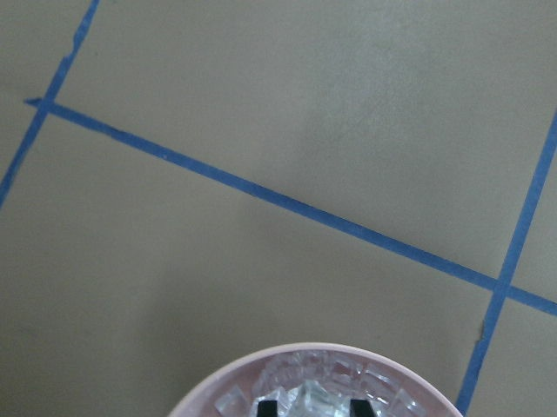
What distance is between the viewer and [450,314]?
1.029ft

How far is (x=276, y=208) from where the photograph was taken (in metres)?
0.327

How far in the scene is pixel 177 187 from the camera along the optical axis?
1.087 feet

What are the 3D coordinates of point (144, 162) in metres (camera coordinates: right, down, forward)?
(-0.112, -0.037, 0.335)

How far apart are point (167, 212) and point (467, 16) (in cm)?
30.3

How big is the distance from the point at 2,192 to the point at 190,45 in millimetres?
200

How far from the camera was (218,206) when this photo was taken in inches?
12.95

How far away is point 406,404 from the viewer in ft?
0.849

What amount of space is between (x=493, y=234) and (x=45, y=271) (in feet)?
1.185

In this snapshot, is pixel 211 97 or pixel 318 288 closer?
pixel 318 288

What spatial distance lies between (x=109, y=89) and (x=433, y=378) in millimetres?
353

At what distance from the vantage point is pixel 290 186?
0.329 meters

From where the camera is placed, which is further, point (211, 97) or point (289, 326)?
point (211, 97)

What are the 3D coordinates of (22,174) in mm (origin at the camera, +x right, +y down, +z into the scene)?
(-215, -28, 336)

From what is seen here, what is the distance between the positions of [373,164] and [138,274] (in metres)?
0.211

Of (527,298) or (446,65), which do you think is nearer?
(527,298)

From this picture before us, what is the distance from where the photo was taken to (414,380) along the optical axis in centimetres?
21.8

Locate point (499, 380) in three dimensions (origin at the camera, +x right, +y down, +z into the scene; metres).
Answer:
(0.168, 0.133, 0.307)

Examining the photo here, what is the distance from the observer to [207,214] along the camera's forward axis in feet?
1.077

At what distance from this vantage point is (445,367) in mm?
309

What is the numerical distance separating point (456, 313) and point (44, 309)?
326mm
